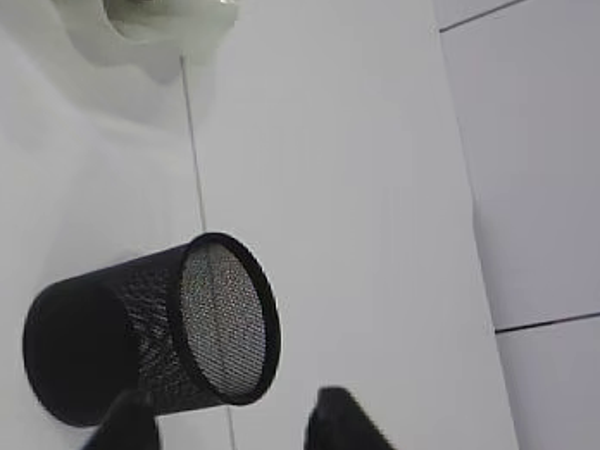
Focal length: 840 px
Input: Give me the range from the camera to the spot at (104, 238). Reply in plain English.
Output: The spot at (104, 238) sits 488 mm from the camera.
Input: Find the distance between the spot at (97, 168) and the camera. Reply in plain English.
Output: The distance from the camera to the spot at (97, 168) is 500 mm.
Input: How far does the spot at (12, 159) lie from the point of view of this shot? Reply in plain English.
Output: In this image, the depth of the spot at (12, 159) is roughly 444 mm.
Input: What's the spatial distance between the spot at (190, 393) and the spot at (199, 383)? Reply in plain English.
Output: From the spot at (190, 393) to the spot at (199, 383) it is 12 mm.
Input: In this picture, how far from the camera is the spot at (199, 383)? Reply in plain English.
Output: The camera sees the spot at (199, 383) at a depth of 375 mm.
